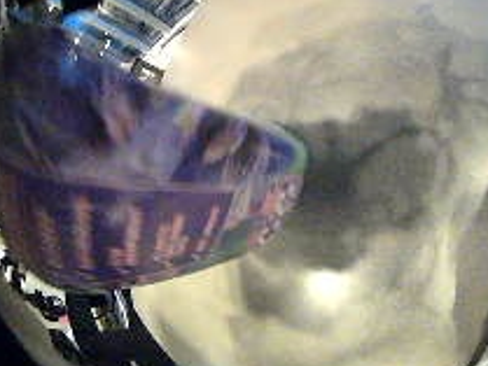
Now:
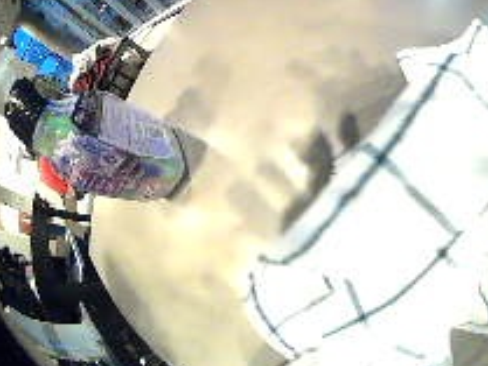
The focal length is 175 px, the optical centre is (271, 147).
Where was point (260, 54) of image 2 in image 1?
[362, 3]
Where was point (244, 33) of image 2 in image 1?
out of view
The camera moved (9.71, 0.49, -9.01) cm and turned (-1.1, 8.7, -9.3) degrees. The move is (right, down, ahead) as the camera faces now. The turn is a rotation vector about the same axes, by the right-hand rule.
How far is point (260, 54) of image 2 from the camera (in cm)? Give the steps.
Match in image 1: (362, 3)
Lens distortion: too large to triangulate
Depth by eye ≈ 21.6 cm
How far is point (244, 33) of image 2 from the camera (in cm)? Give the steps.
Match in image 1: out of view, so can't triangulate
Depth by eye ≈ 24.6 cm
